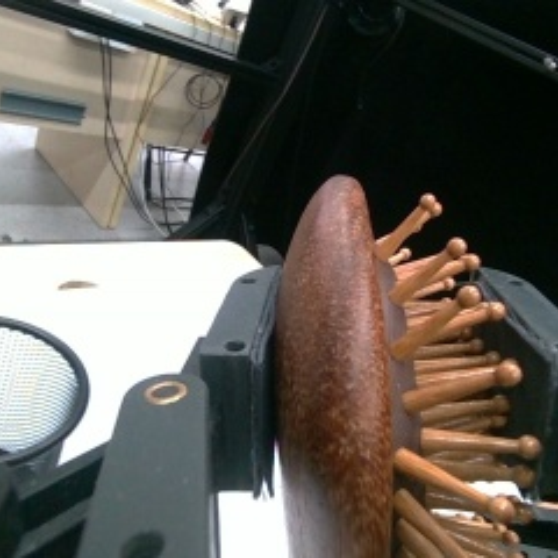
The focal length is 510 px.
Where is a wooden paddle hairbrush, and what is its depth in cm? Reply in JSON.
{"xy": [375, 417], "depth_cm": 6.9}
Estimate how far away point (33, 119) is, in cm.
133.3
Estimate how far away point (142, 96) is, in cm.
148.6
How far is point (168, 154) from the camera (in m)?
1.72
